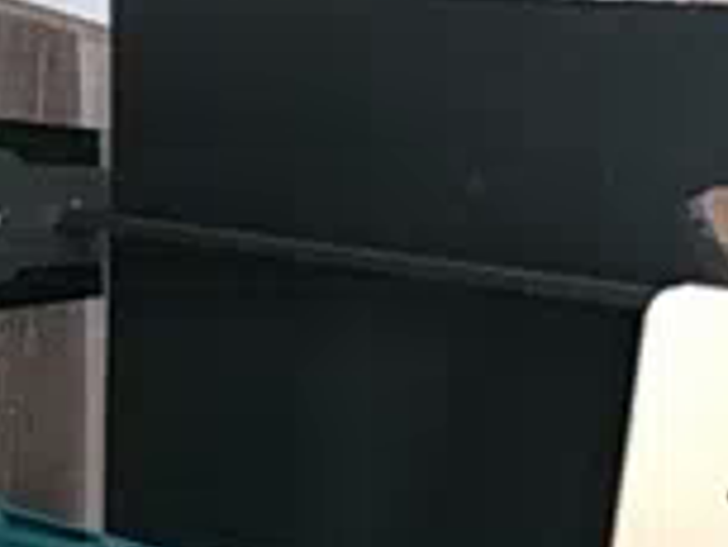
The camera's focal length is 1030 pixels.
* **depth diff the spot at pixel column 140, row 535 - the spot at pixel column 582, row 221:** 3.4 inches
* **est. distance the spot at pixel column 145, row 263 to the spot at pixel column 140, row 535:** 5.4 inches
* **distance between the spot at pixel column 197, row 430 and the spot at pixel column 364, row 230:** 5.1 inches
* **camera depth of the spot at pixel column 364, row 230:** 17.8 inches
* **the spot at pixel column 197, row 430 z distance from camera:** 19.4 inches
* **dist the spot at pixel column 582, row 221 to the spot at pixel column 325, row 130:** 4.6 inches
